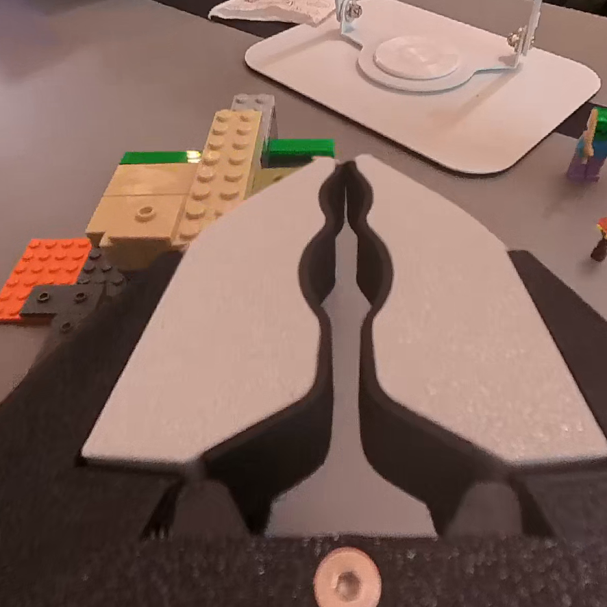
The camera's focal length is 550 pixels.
Is the point at x=297, y=366 nearer to the camera than the point at x=223, y=4, or the other way round? Answer: The point at x=297, y=366, by the look of it.
Is the point at x=283, y=75 nearer to the camera than the point at x=573, y=137, or the other way round? Answer: The point at x=573, y=137, by the look of it.
Is the point at x=223, y=341 nearer to the camera than the point at x=425, y=95, or the other way round? Answer: The point at x=223, y=341, by the look of it.
So how far away from us is the point at x=548, y=83 in this picture, in mm? Answer: Approximately 347 millimetres.
How far off is the point at x=425, y=95 from the point at x=297, y=366, in mm? Answer: About 317 millimetres, straight-line.
